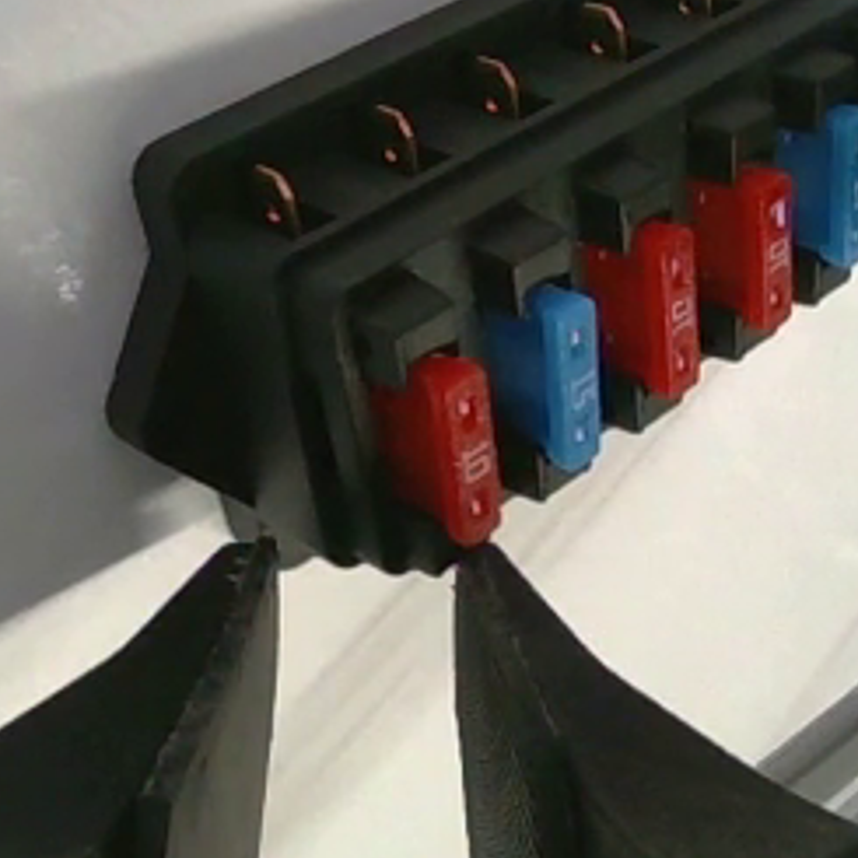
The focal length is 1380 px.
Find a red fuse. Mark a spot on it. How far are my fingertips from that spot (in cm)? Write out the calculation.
Where the fingertips would meet: pixel (308, 556), depth ~ 15.0 cm
Red fuse: pixel (439, 439), depth ~ 12.5 cm
Forward = object depth - fingertip depth = 12.5 - 15.0 = -2.5 cm
Right of the fingertips ~ 1.3 cm
Down from the fingertips ~ -1.4 cm
Distance = sqrt(forward**2 + right**2 + down**2) = sqrt((-2.5)**2 + 1.3**2 + (-1.4)**2) = 3.1 cm
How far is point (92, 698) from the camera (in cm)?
9.9
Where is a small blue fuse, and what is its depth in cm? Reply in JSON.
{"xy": [548, 348], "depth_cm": 13.0}
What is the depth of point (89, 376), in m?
0.14
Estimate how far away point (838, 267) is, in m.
0.16
